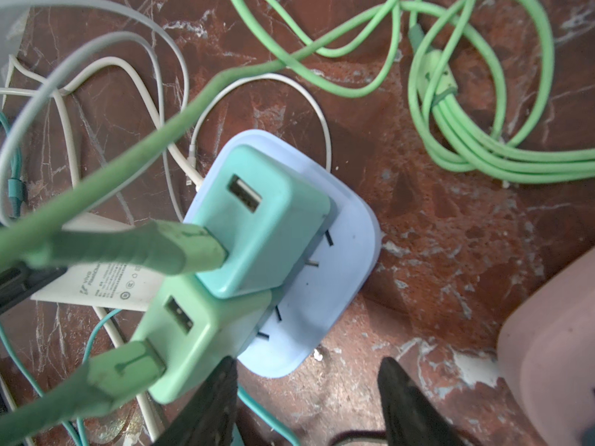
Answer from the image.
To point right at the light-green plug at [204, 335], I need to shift 0.029m to the left and 0.025m up.
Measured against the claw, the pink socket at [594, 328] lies right.
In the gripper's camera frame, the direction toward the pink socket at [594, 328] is up.
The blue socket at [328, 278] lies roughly 0.034m from the fingertips.
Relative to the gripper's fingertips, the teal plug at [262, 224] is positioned 0.011m to the left, 0.056m up and 0.001m forward.
